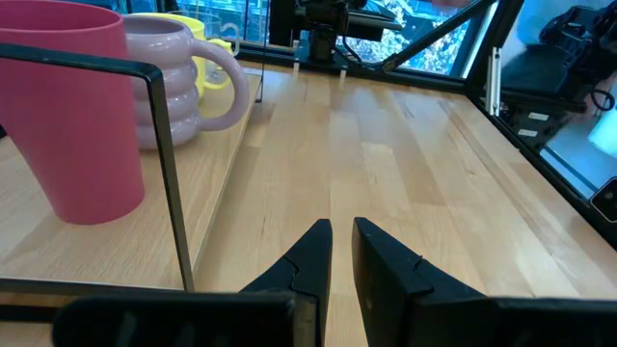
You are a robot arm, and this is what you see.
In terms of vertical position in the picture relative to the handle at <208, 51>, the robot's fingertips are further down.
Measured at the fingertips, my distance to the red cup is 164 mm.
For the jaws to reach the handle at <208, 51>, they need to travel 100 mm to the left, 66 mm up and 192 mm forward.
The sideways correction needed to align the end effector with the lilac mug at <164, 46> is 127 mm to the left.
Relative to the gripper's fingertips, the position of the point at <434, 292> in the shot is lower.
